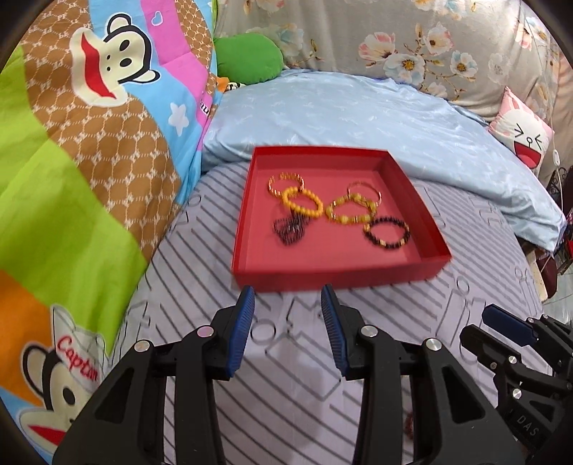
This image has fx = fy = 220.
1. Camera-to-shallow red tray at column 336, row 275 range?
20.5 centimeters
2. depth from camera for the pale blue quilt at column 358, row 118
48.6 centimeters
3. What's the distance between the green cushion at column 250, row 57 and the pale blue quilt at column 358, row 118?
57.4 centimeters
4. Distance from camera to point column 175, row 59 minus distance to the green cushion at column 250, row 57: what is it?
-37.3 centimeters
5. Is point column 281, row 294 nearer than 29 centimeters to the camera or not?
Yes
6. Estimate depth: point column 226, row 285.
23.8 centimeters
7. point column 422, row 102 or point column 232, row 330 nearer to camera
Point column 232, row 330
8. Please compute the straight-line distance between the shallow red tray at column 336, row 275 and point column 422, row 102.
97.3 centimeters
